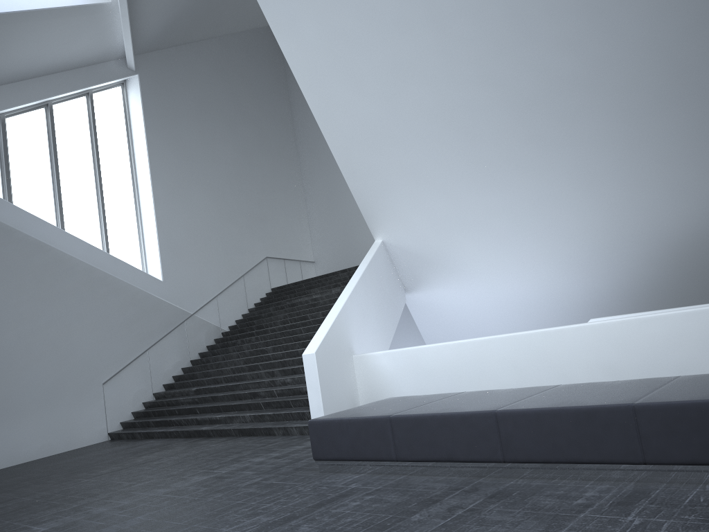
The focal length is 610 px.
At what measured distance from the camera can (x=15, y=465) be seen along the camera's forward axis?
11.7m

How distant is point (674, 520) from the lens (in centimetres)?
363

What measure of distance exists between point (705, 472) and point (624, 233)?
771 cm

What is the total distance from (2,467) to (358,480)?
29.2ft

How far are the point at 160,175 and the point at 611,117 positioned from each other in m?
12.2

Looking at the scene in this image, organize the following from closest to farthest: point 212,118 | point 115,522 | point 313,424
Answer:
1. point 115,522
2. point 313,424
3. point 212,118

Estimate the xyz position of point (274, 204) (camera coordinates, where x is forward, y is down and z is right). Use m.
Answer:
(22.36, -2.23, -2.91)

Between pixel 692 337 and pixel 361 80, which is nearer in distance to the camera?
pixel 692 337

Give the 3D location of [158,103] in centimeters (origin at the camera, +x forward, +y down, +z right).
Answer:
(1762, -466, -563)

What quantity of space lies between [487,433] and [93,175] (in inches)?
534

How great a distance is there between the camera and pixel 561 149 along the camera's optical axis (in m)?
10.3

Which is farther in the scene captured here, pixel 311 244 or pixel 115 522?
pixel 311 244

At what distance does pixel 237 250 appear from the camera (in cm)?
1975

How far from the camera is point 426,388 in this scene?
1027 centimetres

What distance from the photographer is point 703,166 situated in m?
9.27

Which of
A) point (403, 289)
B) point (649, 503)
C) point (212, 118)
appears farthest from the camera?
point (212, 118)

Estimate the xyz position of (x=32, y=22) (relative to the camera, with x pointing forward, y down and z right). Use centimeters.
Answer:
(1230, -487, -646)

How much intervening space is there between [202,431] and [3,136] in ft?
26.1

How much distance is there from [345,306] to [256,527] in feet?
22.2

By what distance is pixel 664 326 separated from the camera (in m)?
7.83

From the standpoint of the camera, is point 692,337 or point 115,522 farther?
point 692,337

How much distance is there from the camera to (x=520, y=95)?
9739mm

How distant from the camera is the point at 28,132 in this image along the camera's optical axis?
14241 mm
